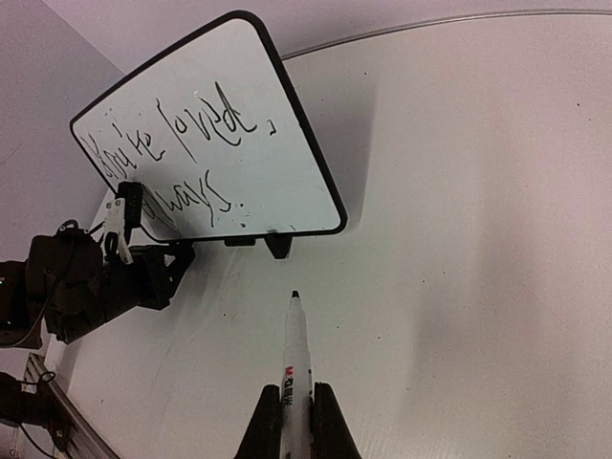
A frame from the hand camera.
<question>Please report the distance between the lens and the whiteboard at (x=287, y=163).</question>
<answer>around 10.5 inches</answer>
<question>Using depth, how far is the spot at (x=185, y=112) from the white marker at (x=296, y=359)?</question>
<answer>around 9.6 inches</answer>
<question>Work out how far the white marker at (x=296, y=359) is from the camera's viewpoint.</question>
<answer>around 3.8 inches</answer>
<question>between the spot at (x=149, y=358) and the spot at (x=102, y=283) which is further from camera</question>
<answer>the spot at (x=149, y=358)</answer>
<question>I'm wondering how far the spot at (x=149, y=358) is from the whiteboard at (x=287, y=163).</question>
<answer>around 12.6 inches</answer>
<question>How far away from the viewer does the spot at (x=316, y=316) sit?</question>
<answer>around 11.9 inches</answer>
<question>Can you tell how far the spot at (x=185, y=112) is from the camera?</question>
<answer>around 10.4 inches</answer>
